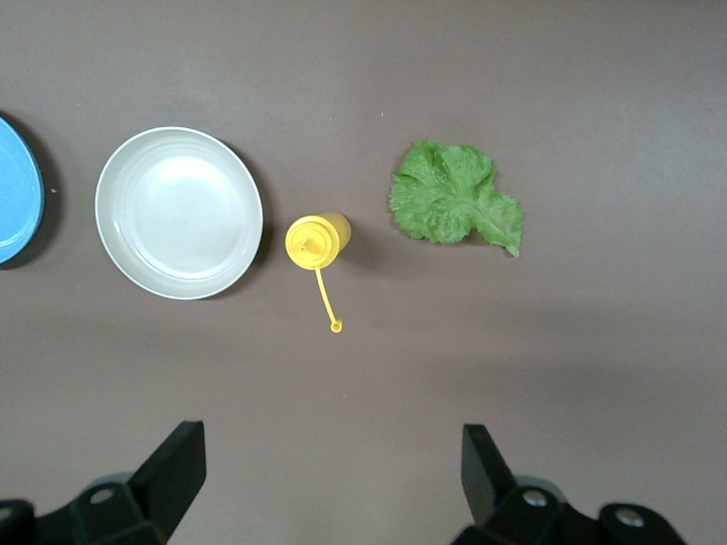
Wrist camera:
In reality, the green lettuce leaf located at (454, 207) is 14.5 cm wide.
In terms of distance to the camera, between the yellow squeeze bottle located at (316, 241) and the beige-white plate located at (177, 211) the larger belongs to the beige-white plate.
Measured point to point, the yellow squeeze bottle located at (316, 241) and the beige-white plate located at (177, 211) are 24.3 cm apart.
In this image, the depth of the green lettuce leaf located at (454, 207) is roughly 49.2 cm.
